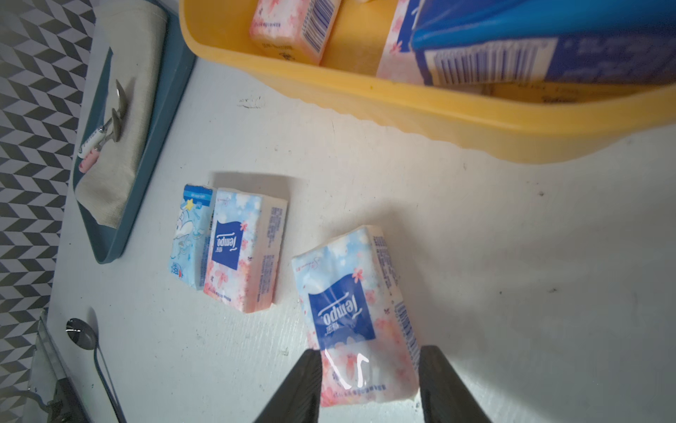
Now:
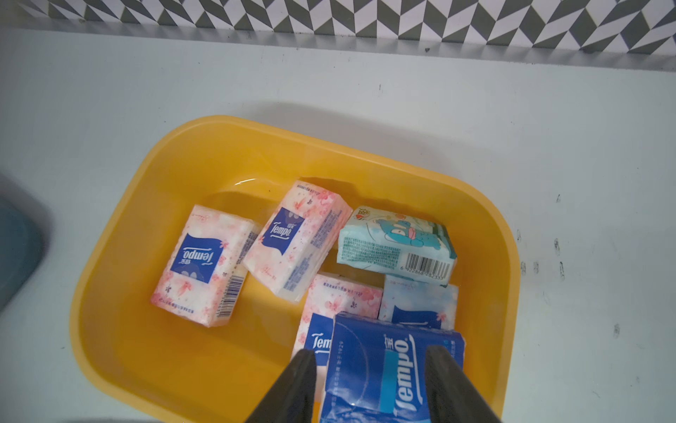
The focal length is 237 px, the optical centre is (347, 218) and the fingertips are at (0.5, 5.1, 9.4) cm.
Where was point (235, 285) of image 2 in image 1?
[325, 12]
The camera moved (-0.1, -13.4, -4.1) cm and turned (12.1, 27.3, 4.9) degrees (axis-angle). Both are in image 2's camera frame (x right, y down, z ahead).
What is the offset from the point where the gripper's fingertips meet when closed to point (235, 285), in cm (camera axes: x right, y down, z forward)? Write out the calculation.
Match in image 1: (325, 12)
Lens distortion: small
Corrected for the turn = (325, 12) rotated by (-12.1, -27.3, -4.9) degrees = (192, 68)
Shift in y = 68 - 285 = -217 px
Pixels from centre = 68 - 218 = -150 px
Depth = (focal length × move down - pixels from centre × move ahead) / shift = (237 × (-13.4) - (-150) × (-4.1)) / (-217) = (-3175.8 - 615) / (-217) = -3790.8 / (-217) = 17.5 cm
Right of the camera ≈ -8.4 cm
Down from the camera ≈ 4.7 cm
Offset = (right, down, depth) - fingertips = (-8.4, 4.7, 17.5) - (0.5, 5.1, 9.4) = (-8.9, -0.4, 8.1) cm
Is that point where the fingertips would close? no
